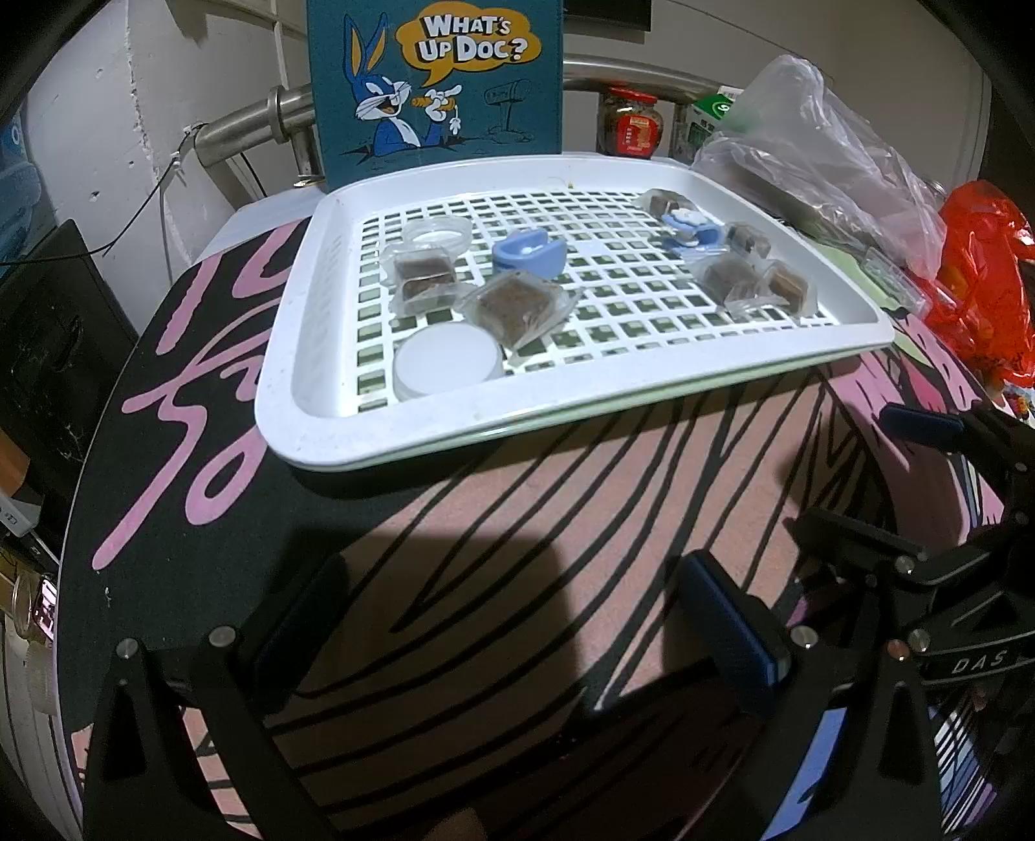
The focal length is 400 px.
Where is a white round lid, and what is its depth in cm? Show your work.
Location: (448, 358)
Endpoints: (393, 369), (498, 344)
Size in pixels = √((498 - 393)² + (369 - 344)²) = 108 px
Physical size ≈ 3.6 cm
Depth = focal length × physical size / size in pixels = 400 × 3.6 / 108 = 13.3 cm
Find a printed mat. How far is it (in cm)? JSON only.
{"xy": [583, 466], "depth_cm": 12.9}
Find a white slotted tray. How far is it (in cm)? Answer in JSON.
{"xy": [311, 363], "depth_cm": 12.5}
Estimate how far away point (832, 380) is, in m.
0.16
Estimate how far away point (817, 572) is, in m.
0.10
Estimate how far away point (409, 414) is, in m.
0.10
